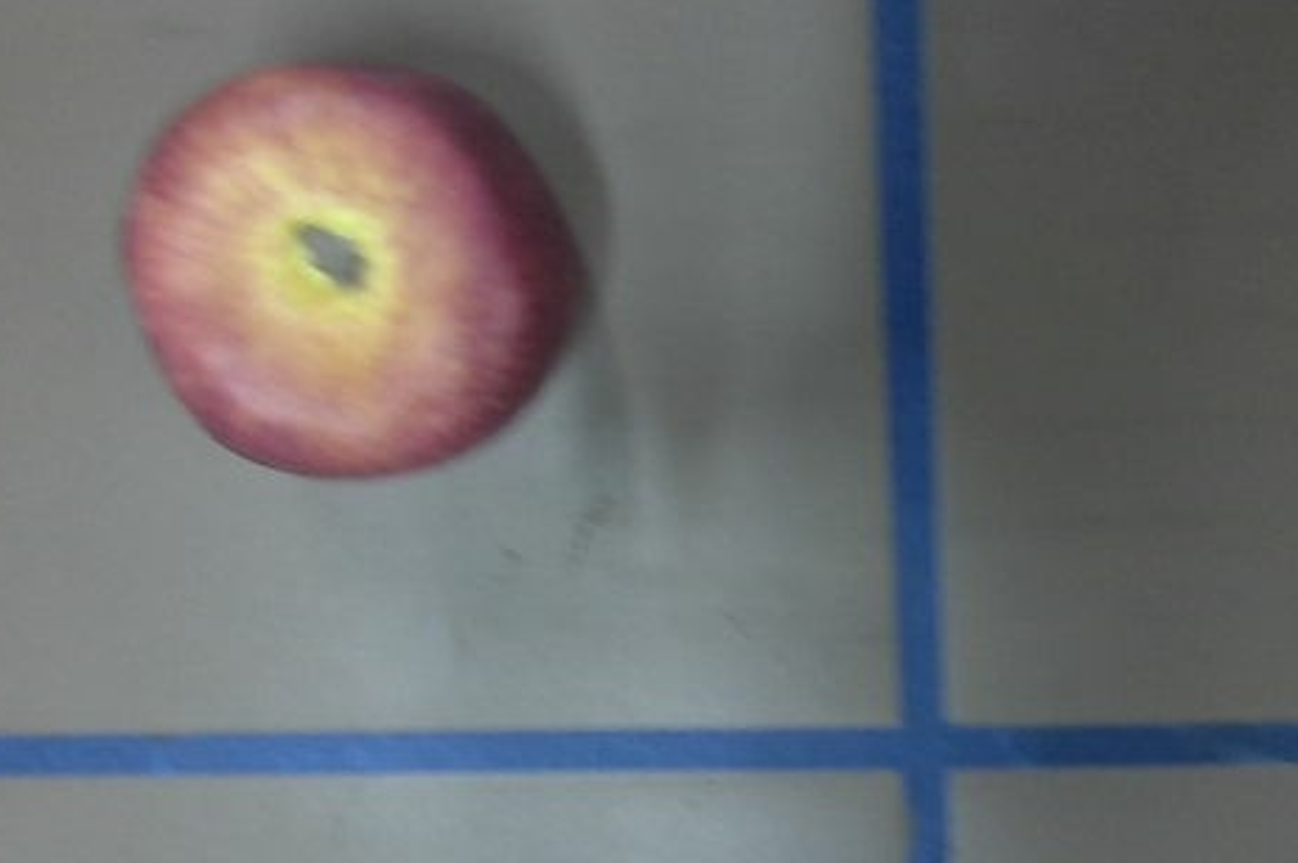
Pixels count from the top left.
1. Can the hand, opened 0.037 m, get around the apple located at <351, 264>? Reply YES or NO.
NO
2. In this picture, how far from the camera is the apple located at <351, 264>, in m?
Approximately 0.206 m
